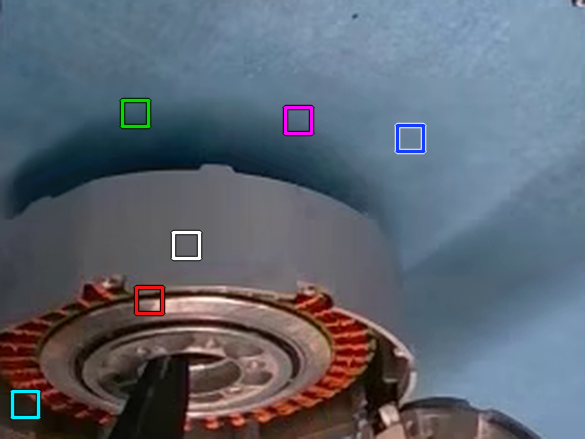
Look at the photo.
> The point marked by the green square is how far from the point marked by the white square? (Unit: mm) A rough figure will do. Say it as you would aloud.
thirty-three millimetres
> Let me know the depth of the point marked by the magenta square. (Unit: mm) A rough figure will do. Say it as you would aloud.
one hundred eighty millimetres
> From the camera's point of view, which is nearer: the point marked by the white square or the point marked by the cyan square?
the point marked by the white square
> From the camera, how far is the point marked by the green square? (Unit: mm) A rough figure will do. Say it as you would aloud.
one hundred seventy-seven millimetres
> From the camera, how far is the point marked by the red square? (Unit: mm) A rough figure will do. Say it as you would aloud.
one hundred seventy-two millimetres
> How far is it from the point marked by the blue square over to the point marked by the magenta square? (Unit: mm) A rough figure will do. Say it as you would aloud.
twenty-four millimetres
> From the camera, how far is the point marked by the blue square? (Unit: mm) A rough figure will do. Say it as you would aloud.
one hundred eighty-four millimetres
